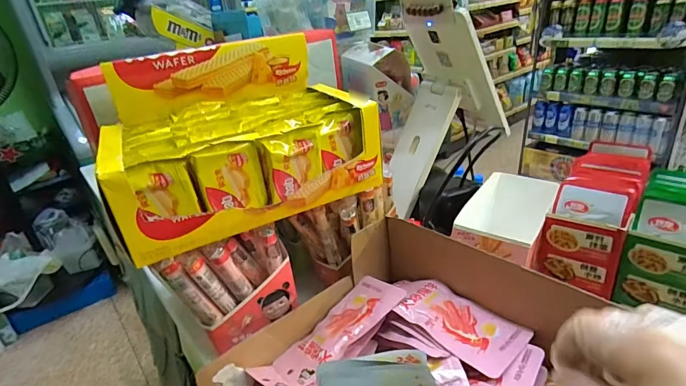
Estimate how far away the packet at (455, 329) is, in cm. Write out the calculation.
Endpoints: (393, 284), (521, 351)
Actual span ≈ 14.4 cm
Span in pixels = √((521 - 393)² + (351 - 284)²) = 144 px
Focal length ≈ 400 px
Depth = focal length × actual span / span in pixels = 400 × 14.4 / 144 = 40.0 cm
